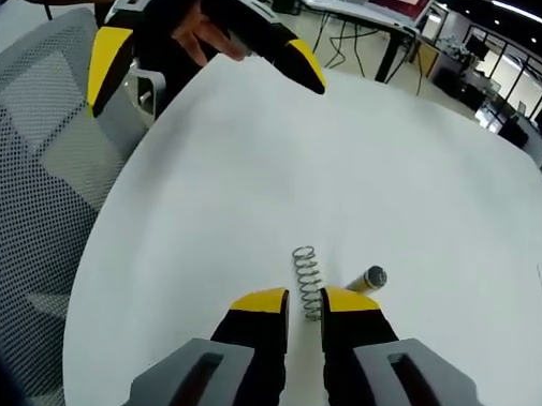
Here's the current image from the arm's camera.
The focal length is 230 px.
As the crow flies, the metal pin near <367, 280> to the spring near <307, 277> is 6 cm.
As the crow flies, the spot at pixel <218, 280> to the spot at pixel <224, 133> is 15 cm.
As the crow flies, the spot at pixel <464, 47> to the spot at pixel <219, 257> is 577 cm.
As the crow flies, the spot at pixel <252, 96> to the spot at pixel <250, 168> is 14 cm.
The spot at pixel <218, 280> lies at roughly 14 cm from the camera.
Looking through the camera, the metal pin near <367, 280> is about 9 cm away.
